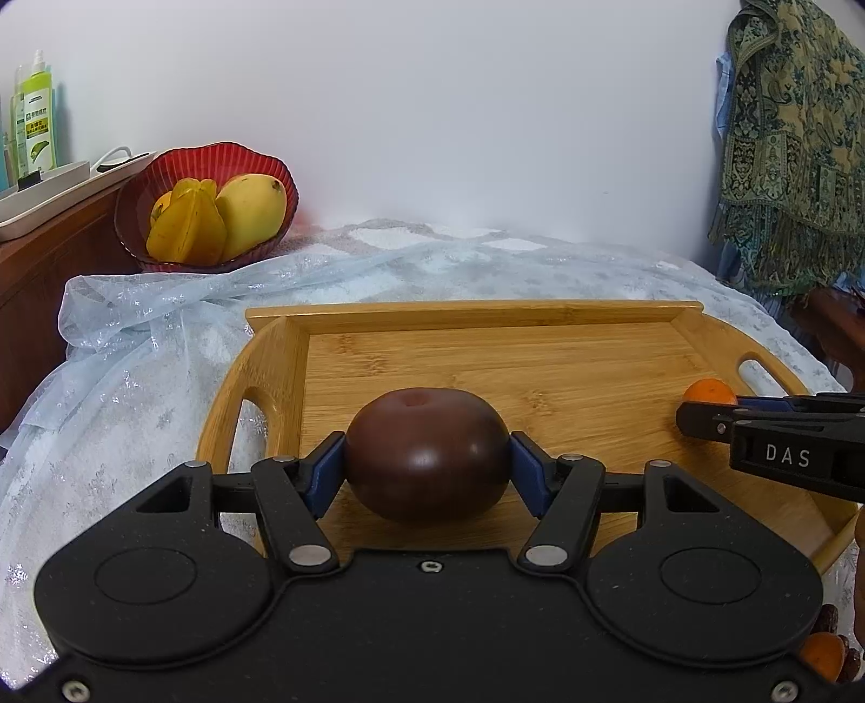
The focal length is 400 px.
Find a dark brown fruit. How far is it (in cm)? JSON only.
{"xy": [427, 455], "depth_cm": 12.2}
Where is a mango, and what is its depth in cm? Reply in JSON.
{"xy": [253, 201], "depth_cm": 35.2}
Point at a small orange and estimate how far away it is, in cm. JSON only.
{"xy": [707, 389], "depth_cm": 19.5}
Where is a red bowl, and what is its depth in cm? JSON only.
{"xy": [220, 162], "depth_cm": 43.1}
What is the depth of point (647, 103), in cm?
50.1
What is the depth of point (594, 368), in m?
0.256
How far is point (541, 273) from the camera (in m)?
0.412
